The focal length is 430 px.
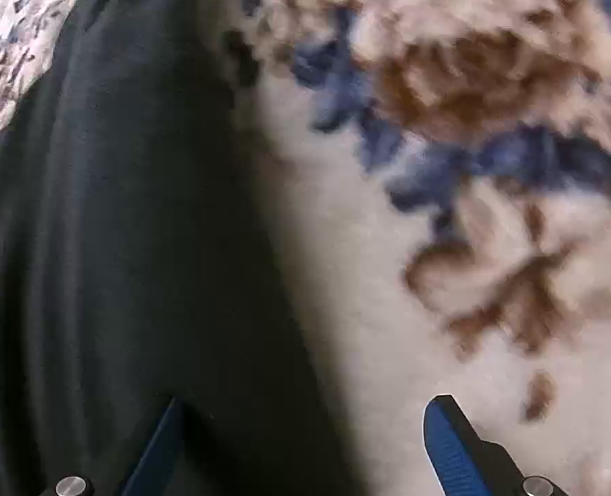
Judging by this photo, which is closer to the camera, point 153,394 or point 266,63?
point 153,394

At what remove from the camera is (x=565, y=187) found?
5.28 inches

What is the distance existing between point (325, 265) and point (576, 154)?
0.110 metres

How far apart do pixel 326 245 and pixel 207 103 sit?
0.245ft

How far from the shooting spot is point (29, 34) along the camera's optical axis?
0.966 feet

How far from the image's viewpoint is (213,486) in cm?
11.9

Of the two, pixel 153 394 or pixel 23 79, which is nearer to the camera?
pixel 153 394

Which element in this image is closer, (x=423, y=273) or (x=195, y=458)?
(x=195, y=458)

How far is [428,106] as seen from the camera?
160 mm

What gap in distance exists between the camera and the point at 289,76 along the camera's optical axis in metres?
0.188

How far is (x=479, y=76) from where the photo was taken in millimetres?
150

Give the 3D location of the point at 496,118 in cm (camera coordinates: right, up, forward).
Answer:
(7.3, 5.1, 14.7)

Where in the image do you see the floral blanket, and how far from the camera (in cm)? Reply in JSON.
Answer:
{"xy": [479, 50], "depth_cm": 15.0}

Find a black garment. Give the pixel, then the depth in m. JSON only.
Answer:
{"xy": [113, 250], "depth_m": 0.138}

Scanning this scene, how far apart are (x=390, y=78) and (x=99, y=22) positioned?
0.455ft

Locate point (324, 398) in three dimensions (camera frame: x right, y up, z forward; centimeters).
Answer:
(0.8, -6.3, 17.0)

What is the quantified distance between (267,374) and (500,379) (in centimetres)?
8.5

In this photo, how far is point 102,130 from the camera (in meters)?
0.147

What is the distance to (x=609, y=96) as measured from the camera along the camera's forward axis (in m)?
0.124
